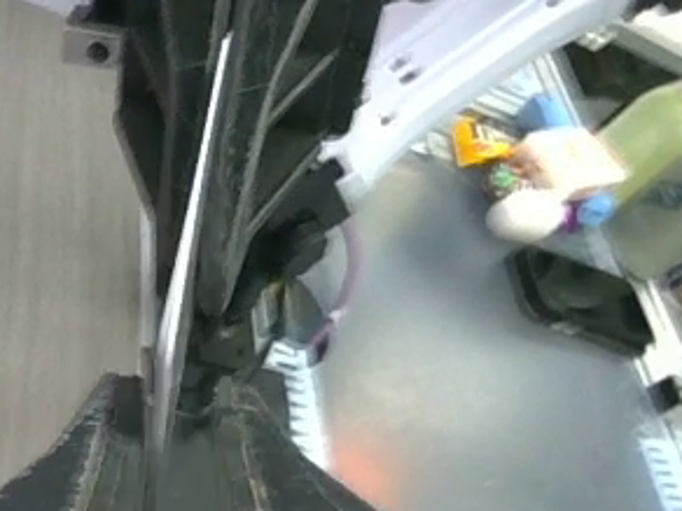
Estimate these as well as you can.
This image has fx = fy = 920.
The depth at pixel (113, 271) is 59 centimetres.
From where the picture was taken, pixel (344, 71) is about 23 centimetres away.
The depth of pixel (559, 31) is 52 centimetres.
Of pixel (227, 92) and pixel (482, 157), the more remote from the camera is pixel (482, 157).
Given pixel (561, 19) and pixel (124, 481), the farther one from the lens is pixel (561, 19).
The 3D distance between pixel (561, 19) and pixel (113, 271) comes to 31 centimetres.
